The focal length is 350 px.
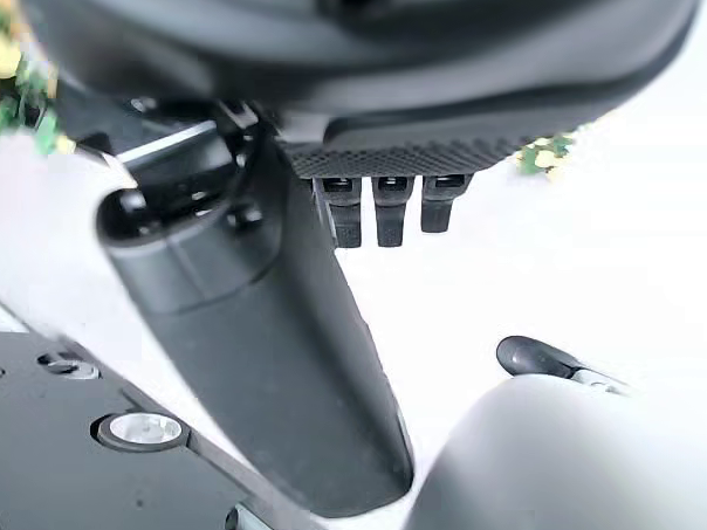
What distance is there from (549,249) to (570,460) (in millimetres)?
516

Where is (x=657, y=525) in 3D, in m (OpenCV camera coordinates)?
(0.091, 0.078, 0.102)

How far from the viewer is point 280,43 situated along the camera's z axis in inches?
1.68

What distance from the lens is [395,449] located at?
0.093 m

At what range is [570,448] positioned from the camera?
0.396 feet

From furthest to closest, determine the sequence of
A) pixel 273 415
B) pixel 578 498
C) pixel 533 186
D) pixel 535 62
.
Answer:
pixel 533 186, pixel 578 498, pixel 273 415, pixel 535 62

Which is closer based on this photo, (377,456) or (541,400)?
(377,456)

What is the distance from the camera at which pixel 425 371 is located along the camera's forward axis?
619mm

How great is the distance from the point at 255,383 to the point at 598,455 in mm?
122

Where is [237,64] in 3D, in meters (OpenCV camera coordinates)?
(-0.014, -0.025, 0.044)

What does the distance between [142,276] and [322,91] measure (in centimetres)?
3.8

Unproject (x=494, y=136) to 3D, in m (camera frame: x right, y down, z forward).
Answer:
(0.025, -0.023, 0.065)

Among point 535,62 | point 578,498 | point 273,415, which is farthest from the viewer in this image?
point 578,498

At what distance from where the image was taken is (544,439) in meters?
0.122

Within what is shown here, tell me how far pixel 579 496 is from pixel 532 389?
0.131 ft

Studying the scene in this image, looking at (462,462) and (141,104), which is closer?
(141,104)

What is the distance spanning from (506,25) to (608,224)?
62.8cm

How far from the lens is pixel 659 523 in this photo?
102mm

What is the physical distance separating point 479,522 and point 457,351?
20.16 inches

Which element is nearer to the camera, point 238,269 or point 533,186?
point 238,269

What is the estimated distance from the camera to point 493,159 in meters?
0.078

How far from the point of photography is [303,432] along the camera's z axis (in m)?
0.080

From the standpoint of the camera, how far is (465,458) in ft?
0.407
